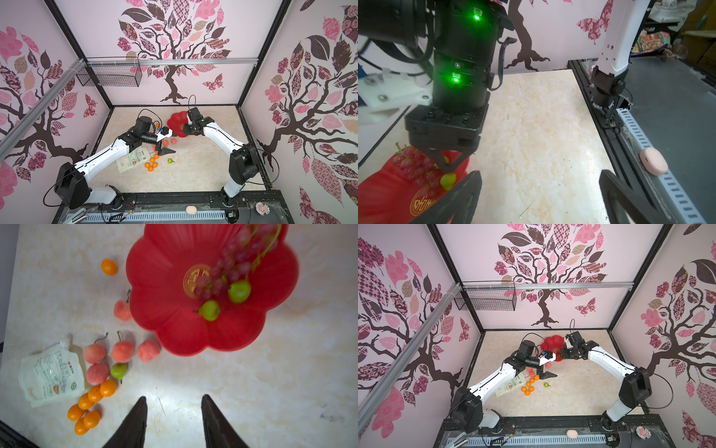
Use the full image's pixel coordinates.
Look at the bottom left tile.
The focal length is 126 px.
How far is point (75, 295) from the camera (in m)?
0.34
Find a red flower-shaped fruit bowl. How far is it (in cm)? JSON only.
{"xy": [164, 263], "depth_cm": 25.1}
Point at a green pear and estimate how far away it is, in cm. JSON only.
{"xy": [118, 370], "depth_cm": 25.7}
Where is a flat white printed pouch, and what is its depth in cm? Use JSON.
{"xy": [52, 377], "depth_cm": 34.1}
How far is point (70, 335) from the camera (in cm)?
33.5
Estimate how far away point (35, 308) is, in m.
0.38
